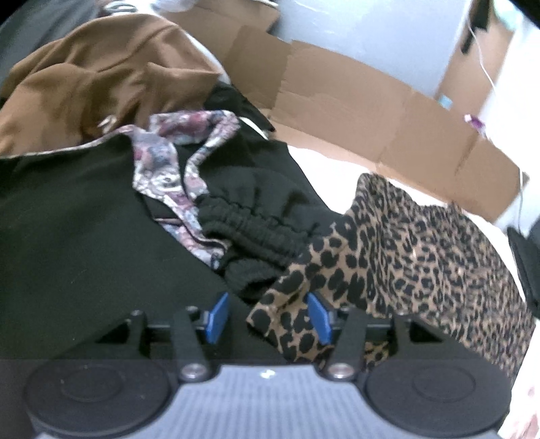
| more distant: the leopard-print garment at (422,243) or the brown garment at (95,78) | the leopard-print garment |
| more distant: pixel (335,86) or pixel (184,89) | pixel (335,86) |
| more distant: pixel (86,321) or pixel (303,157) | pixel (303,157) |
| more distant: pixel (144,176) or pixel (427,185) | pixel (427,185) |
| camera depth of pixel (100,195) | 18.8cm |
